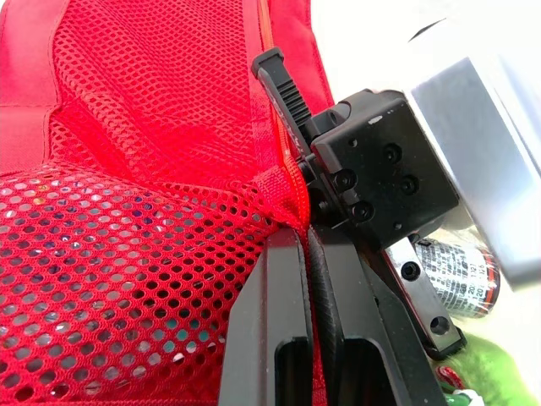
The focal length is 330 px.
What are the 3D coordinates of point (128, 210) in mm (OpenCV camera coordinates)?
(-43, 2, 99)

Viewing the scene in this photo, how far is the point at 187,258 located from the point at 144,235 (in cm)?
1.5

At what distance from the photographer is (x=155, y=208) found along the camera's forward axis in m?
0.101

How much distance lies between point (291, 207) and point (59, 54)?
0.121m

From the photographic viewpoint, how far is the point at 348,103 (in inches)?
4.00

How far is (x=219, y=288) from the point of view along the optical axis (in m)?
0.089

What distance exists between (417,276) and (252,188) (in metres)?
0.056

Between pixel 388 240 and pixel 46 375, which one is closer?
pixel 46 375

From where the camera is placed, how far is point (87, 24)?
14.8 cm

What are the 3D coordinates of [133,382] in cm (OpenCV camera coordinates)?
(-3.2, 4.0, 7.4)

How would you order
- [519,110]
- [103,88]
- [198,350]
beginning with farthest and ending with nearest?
[103,88], [198,350], [519,110]

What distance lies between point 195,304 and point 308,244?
1.32 inches

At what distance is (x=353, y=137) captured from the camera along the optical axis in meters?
0.085

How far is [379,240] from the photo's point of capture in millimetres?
91

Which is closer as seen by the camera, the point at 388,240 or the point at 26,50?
the point at 388,240

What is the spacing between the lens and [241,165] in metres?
0.124

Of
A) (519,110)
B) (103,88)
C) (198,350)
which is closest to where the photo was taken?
(519,110)

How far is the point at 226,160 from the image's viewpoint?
125mm

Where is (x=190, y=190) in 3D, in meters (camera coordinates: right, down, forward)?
(-0.027, -0.004, 0.106)

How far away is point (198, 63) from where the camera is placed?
15.1cm

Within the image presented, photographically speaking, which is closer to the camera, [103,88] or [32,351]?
[32,351]

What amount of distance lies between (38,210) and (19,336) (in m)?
0.036
